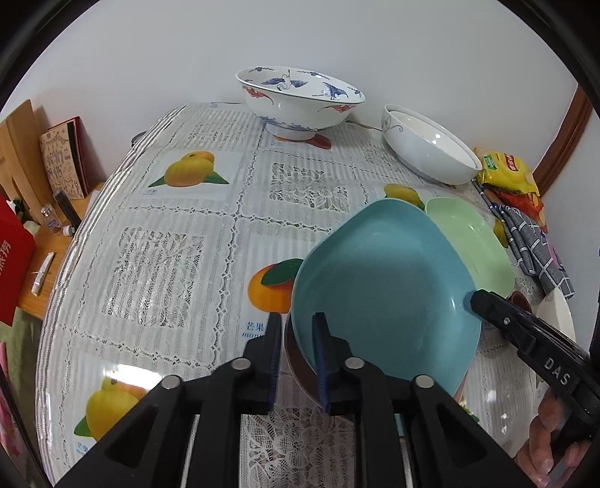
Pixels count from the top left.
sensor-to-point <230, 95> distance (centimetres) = 32.8
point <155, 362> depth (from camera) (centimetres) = 11.9
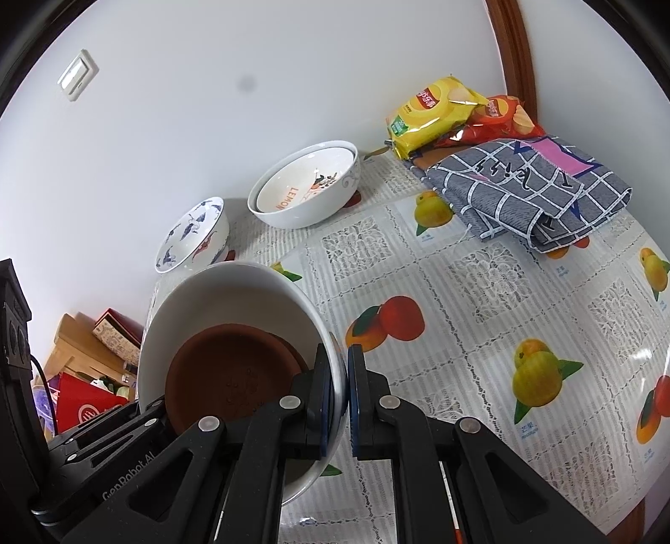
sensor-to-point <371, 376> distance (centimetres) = 9.2
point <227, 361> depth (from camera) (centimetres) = 11.6
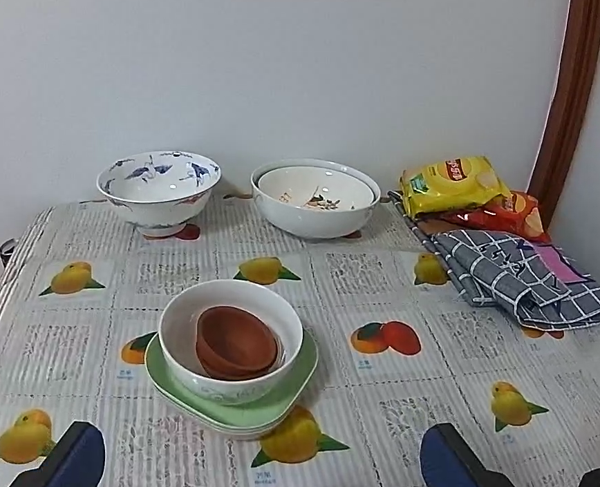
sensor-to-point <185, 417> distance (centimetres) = 34.8
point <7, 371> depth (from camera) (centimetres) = 35.1
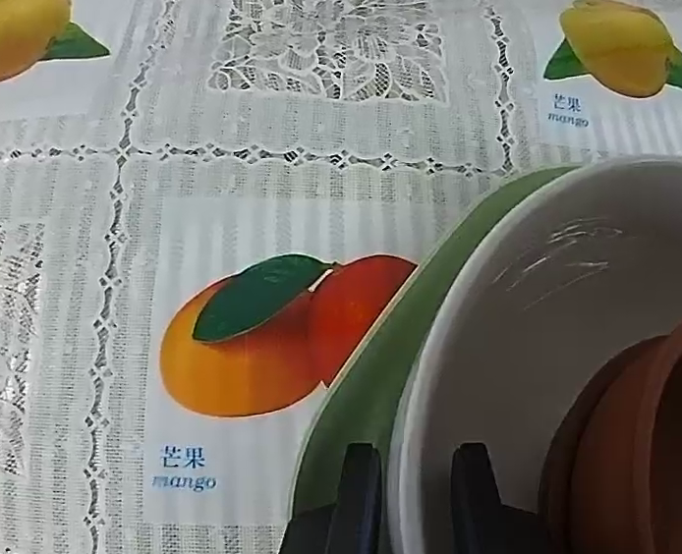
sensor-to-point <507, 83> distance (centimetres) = 20.3
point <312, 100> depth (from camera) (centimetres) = 19.5
